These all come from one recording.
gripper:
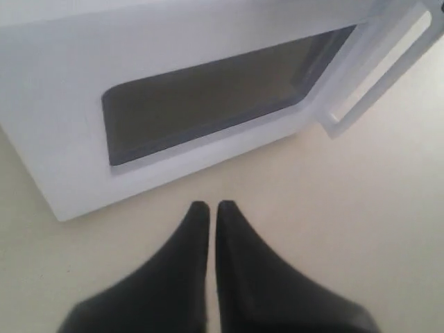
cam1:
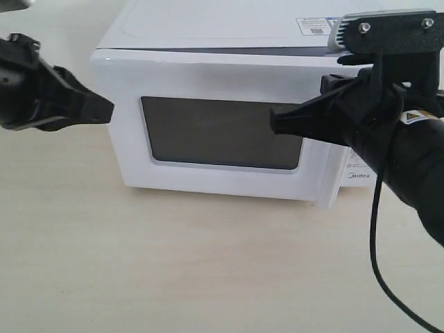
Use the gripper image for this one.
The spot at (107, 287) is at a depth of 33 centimeters.
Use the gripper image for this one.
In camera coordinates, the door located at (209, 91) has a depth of 27 centimeters.
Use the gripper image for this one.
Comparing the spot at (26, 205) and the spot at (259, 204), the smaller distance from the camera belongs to the spot at (26, 205).
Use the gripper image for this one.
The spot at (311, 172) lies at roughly 44 centimeters from the camera.
